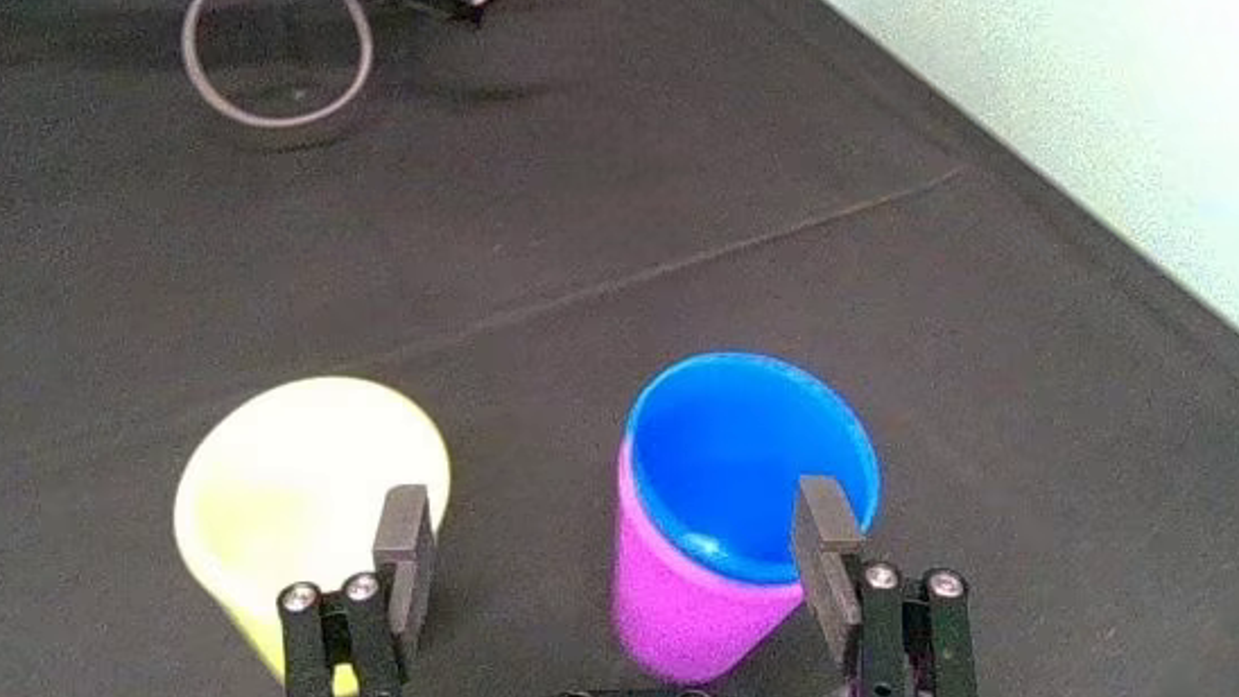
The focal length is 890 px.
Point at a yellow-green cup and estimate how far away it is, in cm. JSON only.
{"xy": [283, 487], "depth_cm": 23.7}
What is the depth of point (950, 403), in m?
0.36
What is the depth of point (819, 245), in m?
0.42
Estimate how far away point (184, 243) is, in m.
0.38
